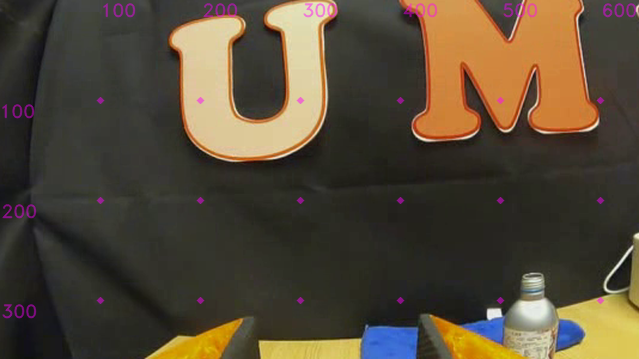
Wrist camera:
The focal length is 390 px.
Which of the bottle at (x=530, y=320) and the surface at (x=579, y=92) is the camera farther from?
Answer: the surface at (x=579, y=92)
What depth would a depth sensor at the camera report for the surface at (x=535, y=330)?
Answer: ~326 millimeters
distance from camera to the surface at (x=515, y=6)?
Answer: ~585 millimeters
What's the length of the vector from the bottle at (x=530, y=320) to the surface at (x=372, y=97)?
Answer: ~456 millimeters
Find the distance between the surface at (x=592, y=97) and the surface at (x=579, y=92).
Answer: ~34 millimeters
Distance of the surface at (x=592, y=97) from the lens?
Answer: ~557 millimeters
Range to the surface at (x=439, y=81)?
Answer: ~604 millimeters
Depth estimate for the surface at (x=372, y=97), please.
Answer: ~624 millimeters
